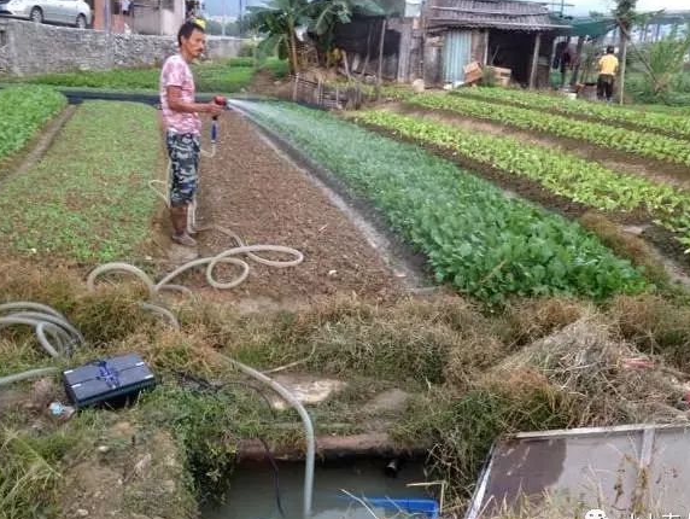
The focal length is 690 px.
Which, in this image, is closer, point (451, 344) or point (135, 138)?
point (451, 344)

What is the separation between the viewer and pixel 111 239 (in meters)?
6.27

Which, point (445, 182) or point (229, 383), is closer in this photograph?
point (229, 383)

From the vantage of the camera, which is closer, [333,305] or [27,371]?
[27,371]

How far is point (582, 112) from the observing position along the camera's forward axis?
54.7ft

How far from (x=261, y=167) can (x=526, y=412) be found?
7.55 meters

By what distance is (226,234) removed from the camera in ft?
23.7

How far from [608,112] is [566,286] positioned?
12275mm

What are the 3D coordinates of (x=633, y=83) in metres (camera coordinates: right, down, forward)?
(10.69, -6.50, 25.54)

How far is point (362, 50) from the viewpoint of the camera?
25467 mm

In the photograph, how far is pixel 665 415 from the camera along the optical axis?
396cm

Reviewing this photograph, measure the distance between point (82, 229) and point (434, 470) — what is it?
13.3ft

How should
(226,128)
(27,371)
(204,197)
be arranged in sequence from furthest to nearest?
(226,128), (204,197), (27,371)

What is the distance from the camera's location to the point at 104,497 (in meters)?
3.25

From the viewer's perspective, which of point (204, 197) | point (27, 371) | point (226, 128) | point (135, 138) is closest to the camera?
point (27, 371)

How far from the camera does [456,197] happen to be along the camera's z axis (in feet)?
28.0

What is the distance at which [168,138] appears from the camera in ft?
20.9

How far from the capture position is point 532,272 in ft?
18.9

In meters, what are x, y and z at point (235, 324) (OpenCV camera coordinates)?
(-0.83, 0.49, 5.22)

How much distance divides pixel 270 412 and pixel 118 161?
6.42 meters

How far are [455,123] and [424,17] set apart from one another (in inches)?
341

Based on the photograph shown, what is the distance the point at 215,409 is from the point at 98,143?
8.31 m

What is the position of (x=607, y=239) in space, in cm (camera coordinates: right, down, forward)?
(287, -22, 754)
